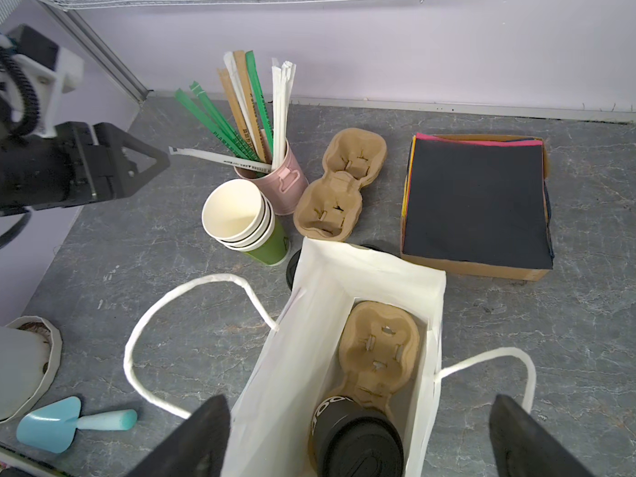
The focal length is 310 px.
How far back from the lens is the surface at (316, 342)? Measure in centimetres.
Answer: It's about 34.7 centimetres away.
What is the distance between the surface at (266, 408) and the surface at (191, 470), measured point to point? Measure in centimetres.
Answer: About 20.9 centimetres.
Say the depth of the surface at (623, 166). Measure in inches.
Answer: 17.4 inches, roughly.
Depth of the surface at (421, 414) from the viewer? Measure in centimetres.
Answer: It's roughly 18.6 centimetres from the lens.
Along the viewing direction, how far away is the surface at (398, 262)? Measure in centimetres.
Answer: Looks like 22.8 centimetres.
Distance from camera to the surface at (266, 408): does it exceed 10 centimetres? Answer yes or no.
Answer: Yes.
